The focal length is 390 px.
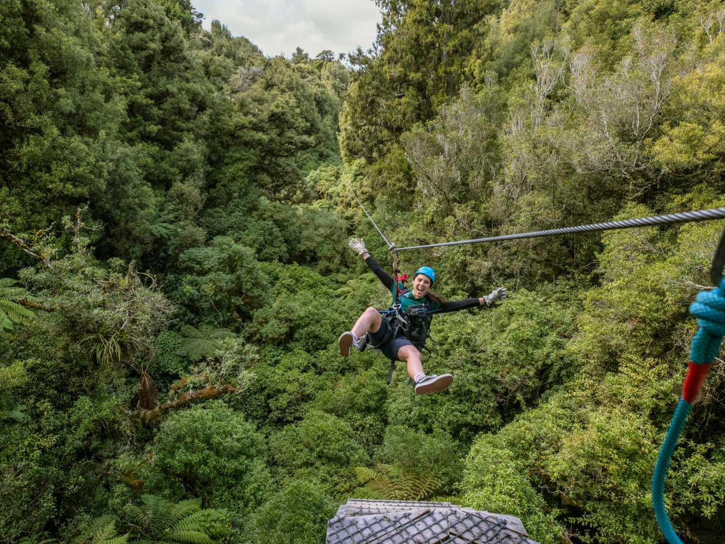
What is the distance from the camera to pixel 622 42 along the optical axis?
1422 cm

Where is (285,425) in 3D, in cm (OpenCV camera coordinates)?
(-204, 399, 1008)

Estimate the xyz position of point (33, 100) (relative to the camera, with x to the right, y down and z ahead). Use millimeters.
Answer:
(-8156, -4248, 9021)

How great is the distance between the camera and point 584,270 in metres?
10.4

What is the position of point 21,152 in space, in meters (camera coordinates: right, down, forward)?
(-8.10, -2.82, 8.61)

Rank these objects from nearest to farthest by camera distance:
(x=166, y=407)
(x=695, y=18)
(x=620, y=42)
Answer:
(x=166, y=407) < (x=695, y=18) < (x=620, y=42)

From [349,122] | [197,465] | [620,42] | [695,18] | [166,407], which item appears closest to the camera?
[197,465]

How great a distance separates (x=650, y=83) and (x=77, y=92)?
14.0 meters

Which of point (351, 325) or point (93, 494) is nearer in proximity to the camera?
point (93, 494)

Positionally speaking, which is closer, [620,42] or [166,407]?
[166,407]

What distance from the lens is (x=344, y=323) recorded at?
13459 mm

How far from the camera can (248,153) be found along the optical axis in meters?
19.0

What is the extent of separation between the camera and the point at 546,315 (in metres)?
8.82

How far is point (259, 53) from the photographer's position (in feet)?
104

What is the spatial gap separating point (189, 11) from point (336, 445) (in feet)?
76.0

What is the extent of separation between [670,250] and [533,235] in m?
6.34

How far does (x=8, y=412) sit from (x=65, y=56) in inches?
351

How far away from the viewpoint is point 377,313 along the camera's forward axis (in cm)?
475

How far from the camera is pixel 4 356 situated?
19.5 feet

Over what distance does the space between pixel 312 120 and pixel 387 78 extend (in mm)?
8766

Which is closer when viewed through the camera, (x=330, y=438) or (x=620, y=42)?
(x=330, y=438)

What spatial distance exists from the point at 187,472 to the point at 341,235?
43.0 ft

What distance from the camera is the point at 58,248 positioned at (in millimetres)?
7899
